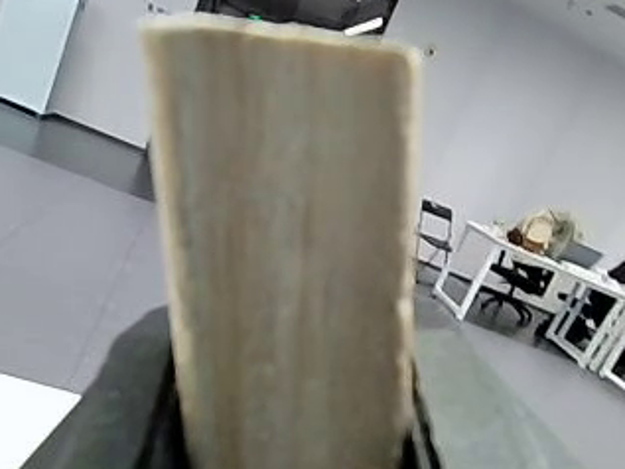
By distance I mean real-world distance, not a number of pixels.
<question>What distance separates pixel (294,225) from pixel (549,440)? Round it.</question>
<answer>around 3 cm</answer>
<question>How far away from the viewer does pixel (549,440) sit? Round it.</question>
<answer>around 6 cm</answer>
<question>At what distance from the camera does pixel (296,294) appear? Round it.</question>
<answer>around 6 cm</answer>
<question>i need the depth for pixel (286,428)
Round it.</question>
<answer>around 6 cm</answer>
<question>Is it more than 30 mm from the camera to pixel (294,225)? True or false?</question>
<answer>true</answer>
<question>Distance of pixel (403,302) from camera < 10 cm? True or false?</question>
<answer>true</answer>
